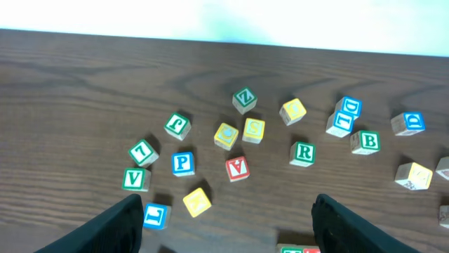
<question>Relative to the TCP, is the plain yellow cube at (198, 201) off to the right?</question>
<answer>No</answer>
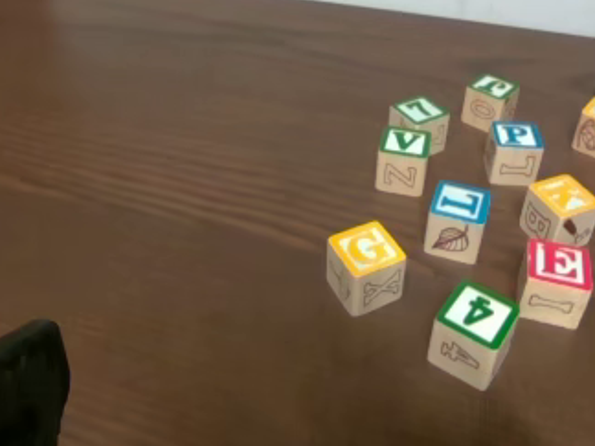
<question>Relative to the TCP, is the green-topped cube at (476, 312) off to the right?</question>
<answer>Yes</answer>
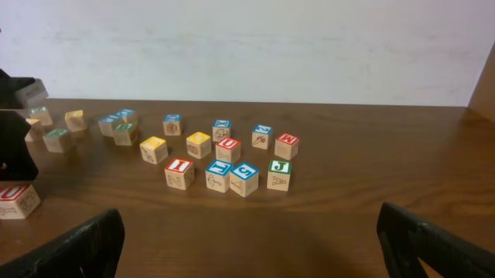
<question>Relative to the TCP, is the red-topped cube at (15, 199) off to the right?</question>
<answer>No</answer>
